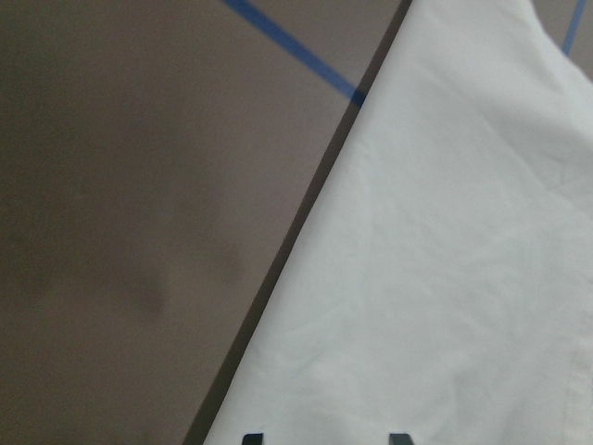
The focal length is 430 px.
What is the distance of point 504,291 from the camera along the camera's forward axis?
334mm

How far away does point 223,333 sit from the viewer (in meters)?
0.235

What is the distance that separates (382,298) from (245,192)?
0.378 feet

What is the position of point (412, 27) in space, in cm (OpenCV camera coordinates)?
(8.3, -14.1, 30.7)

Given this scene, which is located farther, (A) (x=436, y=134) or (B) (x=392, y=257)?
(A) (x=436, y=134)

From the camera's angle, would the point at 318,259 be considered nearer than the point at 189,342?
No

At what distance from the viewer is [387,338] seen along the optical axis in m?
0.284

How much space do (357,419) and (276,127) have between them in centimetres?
18.6

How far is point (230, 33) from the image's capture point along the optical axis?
0.242 metres

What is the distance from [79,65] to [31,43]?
2.1 centimetres

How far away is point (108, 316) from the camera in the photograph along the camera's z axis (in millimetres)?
209

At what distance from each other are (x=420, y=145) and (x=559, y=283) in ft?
0.598

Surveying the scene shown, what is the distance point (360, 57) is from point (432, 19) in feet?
0.252

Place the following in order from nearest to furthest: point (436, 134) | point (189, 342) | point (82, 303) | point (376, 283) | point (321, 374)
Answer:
point (82, 303)
point (189, 342)
point (321, 374)
point (376, 283)
point (436, 134)

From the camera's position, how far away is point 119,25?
21.5cm

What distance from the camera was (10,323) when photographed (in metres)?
0.190

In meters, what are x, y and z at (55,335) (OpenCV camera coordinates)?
(-0.111, 0.051, 0.198)

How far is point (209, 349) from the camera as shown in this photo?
231 millimetres

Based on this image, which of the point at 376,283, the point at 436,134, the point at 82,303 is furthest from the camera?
the point at 436,134

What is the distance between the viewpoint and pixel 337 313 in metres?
0.267

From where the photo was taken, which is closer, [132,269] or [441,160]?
[132,269]

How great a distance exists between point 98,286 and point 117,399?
0.055 metres

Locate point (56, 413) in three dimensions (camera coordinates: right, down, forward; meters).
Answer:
(-0.110, 0.086, 0.197)
